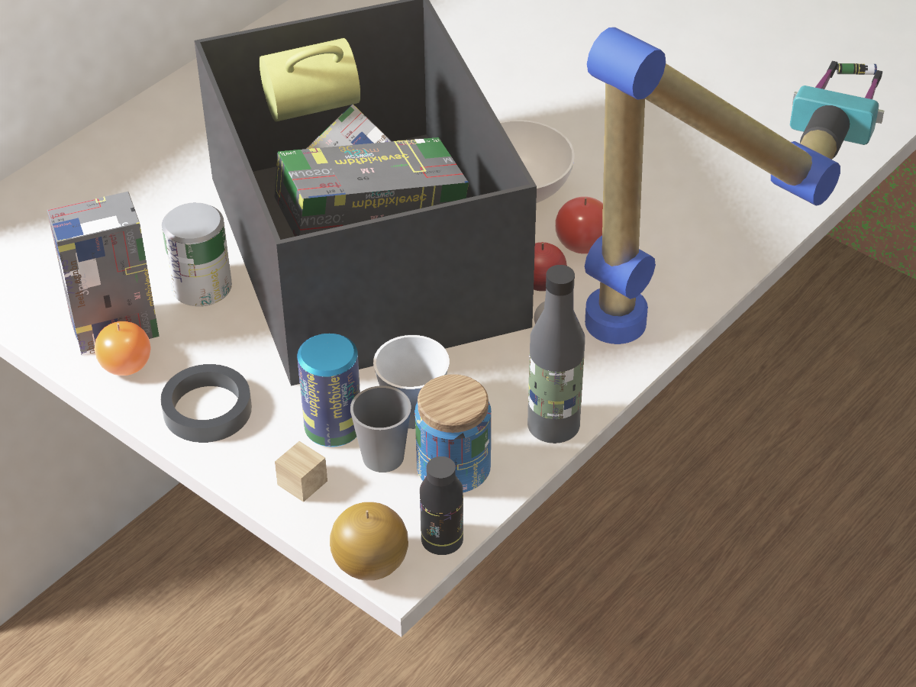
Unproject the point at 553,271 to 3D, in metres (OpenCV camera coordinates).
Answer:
(0.100, -0.076, 1.908)

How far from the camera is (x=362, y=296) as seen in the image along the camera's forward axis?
205.3 cm

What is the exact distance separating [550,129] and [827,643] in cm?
97.0

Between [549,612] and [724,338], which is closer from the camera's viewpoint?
[549,612]

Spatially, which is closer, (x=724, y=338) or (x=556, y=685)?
(x=556, y=685)

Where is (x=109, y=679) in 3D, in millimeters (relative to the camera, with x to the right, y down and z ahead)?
(-530, 512, 2759)

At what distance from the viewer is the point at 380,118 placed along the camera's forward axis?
2398 millimetres

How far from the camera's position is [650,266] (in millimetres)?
2107

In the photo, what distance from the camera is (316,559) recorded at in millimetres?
1929

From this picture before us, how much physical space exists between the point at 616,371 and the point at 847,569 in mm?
948

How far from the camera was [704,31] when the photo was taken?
2.614 metres

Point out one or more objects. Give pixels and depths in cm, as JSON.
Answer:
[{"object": "box", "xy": [103, 266], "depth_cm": 207.0}, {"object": "battery", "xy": [856, 69], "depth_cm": 235.4}]

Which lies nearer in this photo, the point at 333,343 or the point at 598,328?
the point at 333,343

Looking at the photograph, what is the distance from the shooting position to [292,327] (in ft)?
6.726

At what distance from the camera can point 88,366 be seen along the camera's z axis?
213.7 cm

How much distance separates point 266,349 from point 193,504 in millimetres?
913

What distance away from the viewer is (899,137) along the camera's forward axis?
2436mm

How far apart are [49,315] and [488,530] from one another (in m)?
0.628
